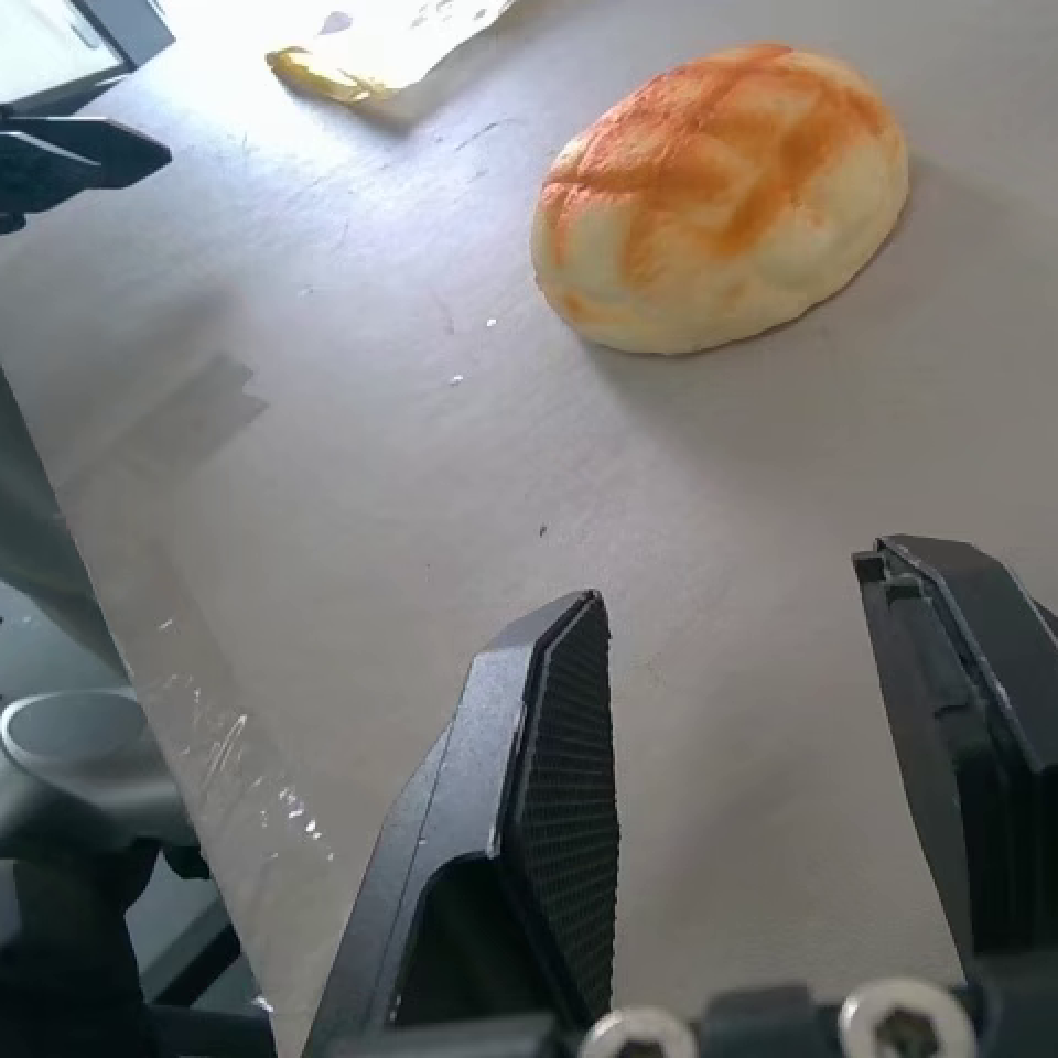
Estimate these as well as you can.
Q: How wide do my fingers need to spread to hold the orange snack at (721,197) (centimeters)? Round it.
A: about 8 centimeters
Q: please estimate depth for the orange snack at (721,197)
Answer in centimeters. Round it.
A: about 18 centimeters
